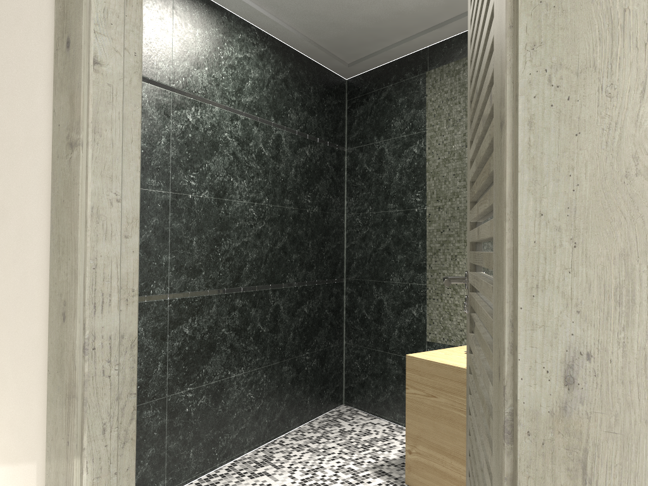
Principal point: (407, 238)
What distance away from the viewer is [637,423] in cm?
67

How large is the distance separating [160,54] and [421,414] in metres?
2.39

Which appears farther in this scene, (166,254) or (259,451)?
(259,451)

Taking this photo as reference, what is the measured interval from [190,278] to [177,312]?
0.20 metres

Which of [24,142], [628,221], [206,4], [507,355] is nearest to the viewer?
[628,221]

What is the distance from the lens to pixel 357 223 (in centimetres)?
463

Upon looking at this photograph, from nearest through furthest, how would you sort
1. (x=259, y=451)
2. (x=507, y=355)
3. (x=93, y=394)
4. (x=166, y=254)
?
(x=507, y=355)
(x=93, y=394)
(x=166, y=254)
(x=259, y=451)

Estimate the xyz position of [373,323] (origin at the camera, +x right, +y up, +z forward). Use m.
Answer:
(-0.27, -0.68, 4.44)

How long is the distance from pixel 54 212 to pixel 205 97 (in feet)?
6.42

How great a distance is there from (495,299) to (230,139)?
9.24 feet

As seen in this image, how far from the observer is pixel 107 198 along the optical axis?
142 centimetres

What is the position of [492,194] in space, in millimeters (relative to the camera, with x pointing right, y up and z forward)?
(169, 88, 1097)

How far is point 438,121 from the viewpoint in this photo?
3906mm

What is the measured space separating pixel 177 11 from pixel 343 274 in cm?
241

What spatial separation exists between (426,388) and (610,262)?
2454 millimetres

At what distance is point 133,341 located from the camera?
150cm

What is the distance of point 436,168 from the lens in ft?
12.8

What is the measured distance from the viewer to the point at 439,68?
3905 mm

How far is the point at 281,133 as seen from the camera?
393 cm

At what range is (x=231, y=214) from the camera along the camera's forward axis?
3.45 meters

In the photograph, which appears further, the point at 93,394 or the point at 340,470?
the point at 340,470

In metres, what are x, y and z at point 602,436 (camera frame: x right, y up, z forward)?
(0.24, -0.25, 0.69)
